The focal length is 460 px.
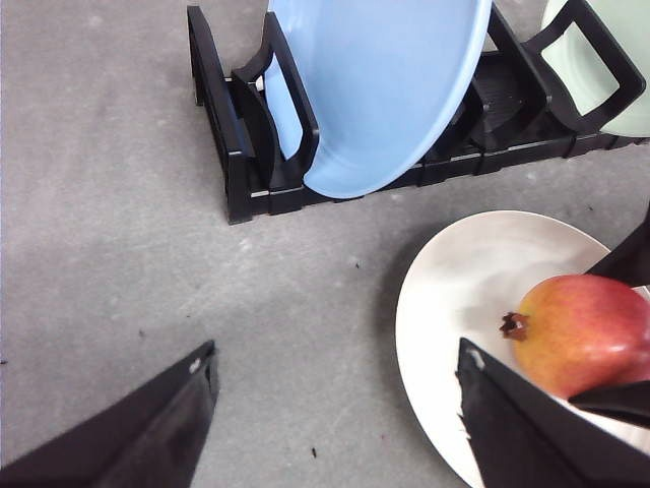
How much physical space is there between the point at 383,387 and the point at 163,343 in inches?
5.55

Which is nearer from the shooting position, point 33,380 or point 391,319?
point 33,380

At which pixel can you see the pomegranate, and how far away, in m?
(583, 330), 0.243 m

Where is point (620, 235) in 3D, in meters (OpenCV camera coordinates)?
(0.238, -0.007, 0.392)

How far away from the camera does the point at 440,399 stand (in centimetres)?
29.3

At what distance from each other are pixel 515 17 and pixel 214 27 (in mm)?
313

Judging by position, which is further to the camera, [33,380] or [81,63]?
[81,63]

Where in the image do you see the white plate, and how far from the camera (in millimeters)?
(467,275), 337 millimeters

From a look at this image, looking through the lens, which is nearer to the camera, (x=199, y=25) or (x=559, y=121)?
(x=199, y=25)

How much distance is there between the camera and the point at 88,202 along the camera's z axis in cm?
31.3

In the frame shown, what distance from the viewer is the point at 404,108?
264mm

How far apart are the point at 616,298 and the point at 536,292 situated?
45 millimetres

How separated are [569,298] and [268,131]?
0.225 metres

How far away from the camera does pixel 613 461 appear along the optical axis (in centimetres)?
7.4

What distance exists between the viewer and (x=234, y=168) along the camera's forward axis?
0.272 meters

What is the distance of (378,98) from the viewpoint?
0.293 meters

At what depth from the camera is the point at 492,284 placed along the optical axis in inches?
13.45

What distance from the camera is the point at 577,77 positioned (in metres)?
0.421

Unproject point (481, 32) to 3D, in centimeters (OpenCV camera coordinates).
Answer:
(6.8, -10.0, 21.9)
